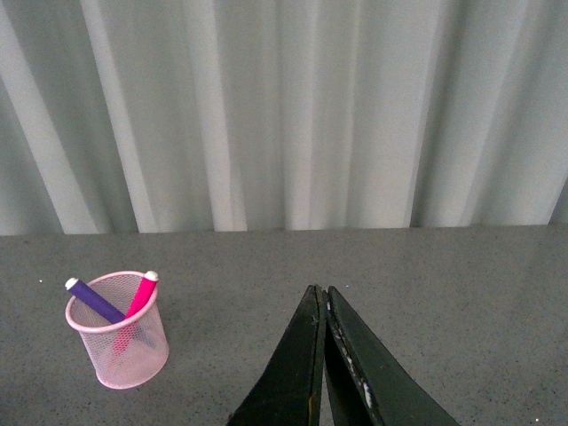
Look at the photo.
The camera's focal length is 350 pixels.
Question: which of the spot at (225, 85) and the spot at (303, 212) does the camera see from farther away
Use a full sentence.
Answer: Ranking the spot at (225, 85) and the spot at (303, 212) by depth, the farther comes out as the spot at (303, 212).

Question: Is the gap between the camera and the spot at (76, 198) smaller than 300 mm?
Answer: nope

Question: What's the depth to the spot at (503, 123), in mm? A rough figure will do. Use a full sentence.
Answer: Along the camera's viewing axis, the spot at (503, 123) is 594 mm out.

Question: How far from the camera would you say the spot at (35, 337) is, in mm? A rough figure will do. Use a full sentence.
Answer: Looking through the camera, the spot at (35, 337) is about 451 mm away.

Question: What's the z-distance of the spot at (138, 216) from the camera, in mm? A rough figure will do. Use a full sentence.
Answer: The spot at (138, 216) has a depth from the camera of 659 mm.

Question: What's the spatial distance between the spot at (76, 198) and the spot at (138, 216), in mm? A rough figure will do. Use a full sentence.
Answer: The direct distance between the spot at (76, 198) and the spot at (138, 216) works out to 109 mm.

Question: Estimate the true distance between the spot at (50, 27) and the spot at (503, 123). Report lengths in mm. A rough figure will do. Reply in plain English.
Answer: Straight-line distance, the spot at (50, 27) to the spot at (503, 123): 737 mm.

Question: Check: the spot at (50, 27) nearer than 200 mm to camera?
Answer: nope

